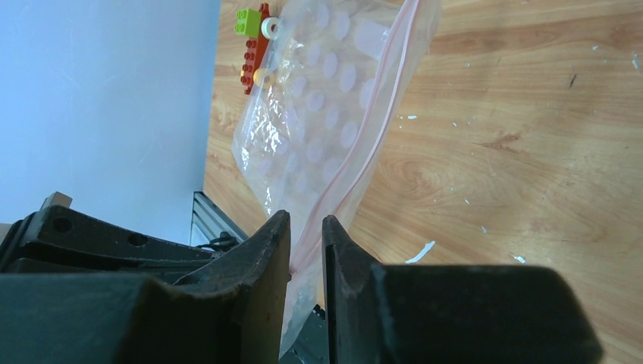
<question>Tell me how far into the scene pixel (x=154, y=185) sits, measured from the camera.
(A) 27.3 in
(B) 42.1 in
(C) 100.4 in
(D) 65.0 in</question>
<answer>A</answer>
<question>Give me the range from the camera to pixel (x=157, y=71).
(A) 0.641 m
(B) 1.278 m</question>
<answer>A</answer>
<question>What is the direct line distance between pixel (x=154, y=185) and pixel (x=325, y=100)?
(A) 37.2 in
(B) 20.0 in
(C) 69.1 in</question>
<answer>B</answer>
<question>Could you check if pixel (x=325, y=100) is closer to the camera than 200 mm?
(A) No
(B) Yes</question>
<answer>A</answer>
